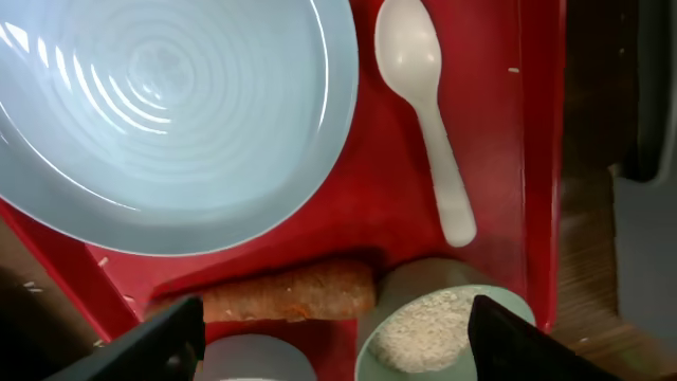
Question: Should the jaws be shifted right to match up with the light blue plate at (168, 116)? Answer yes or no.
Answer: No.

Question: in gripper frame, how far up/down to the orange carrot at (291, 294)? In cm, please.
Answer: The TCP, moving up or down in gripper coordinates to center on the orange carrot at (291, 294), needs to go 7 cm down.

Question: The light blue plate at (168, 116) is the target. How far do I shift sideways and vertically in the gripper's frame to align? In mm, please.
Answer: To center the light blue plate at (168, 116) on the tool axis, the gripper moves 87 mm left and 30 mm up.

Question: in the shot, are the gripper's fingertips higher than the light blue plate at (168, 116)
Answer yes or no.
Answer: No.

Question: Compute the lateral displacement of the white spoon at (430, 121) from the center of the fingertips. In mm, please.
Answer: Measured left/right from the fingertips, the white spoon at (430, 121) sits 50 mm right.

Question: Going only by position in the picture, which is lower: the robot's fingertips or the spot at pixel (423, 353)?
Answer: The spot at pixel (423, 353) is lower in the picture.

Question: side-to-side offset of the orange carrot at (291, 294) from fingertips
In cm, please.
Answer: The lateral offset of the orange carrot at (291, 294) from the gripper fingertips is 3 cm left.

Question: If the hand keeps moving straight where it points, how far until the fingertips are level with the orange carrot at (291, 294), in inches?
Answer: The forward distance from the fingertips along the tool axis to the orange carrot at (291, 294) is 3 in.

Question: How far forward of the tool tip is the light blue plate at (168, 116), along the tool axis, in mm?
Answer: In the pointing direction, the distance still to close between the jaws and the light blue plate at (168, 116) is 103 mm.

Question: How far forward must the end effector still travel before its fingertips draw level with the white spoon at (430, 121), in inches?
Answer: The approach depth from the fingertips to the white spoon at (430, 121) is about 5 in.

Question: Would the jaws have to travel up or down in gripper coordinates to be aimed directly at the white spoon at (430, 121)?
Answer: In the gripper's frame, pointing straight at the white spoon at (430, 121) requires the gripper to move up.

